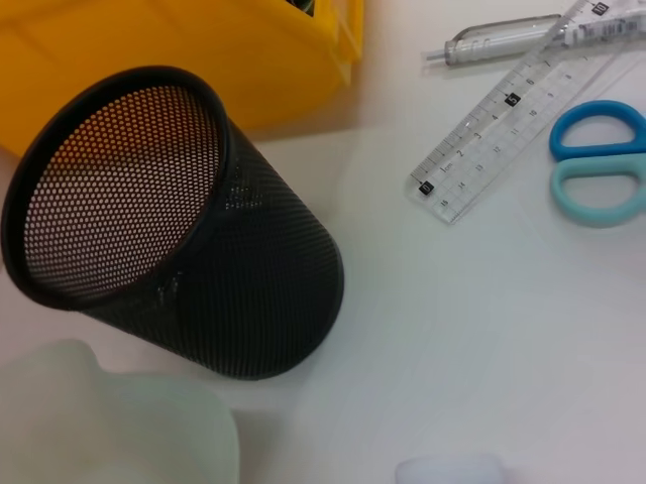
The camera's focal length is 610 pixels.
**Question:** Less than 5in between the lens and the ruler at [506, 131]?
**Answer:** no

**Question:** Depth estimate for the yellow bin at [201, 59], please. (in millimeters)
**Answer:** 259mm

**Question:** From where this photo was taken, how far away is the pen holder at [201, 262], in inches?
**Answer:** 6.9in

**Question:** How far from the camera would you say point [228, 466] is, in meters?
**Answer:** 0.185m

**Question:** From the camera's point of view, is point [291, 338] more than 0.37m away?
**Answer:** no

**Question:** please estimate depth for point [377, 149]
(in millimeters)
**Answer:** 282mm

